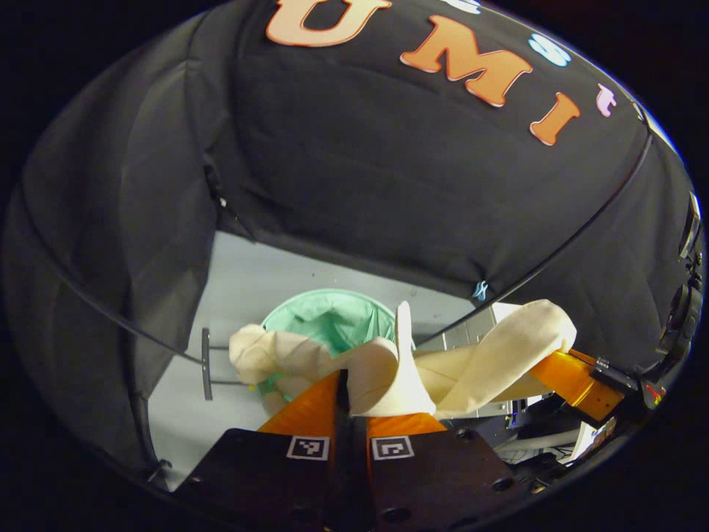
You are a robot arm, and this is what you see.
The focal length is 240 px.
Say the depth of point (442,123).
a) 17.0 cm
b) 31.6 cm
c) 58.7 cm
d) 109.2 cm
=> c) 58.7 cm
How far from the camera would you say the grey floor near (234,295) is?
a) 148.9 cm
b) 90.1 cm
c) 246.0 cm
=> b) 90.1 cm
Depth to point (498,277), please.
a) 101.8 cm
b) 28.2 cm
c) 53.6 cm
=> a) 101.8 cm
Find the distance between point (457,117) and the camera.
a) 27.1 cm
b) 55.3 cm
=> b) 55.3 cm
How far is point (457,117) to the grey floor near (234,295)?
a) 334.6 cm
b) 576.9 cm
c) 112.6 cm
d) 194.1 cm
=> c) 112.6 cm
What's the depth to point (411,137)?
a) 253.5 cm
b) 127.8 cm
c) 64.4 cm
=> c) 64.4 cm
From this vantage point, how far off is point (499,247)?
a) 36.7 cm
b) 57.2 cm
c) 89.1 cm
=> c) 89.1 cm
Point (259,235) — depth?
a) 49.9 cm
b) 211.2 cm
c) 102.6 cm
d) 24.3 cm
=> c) 102.6 cm
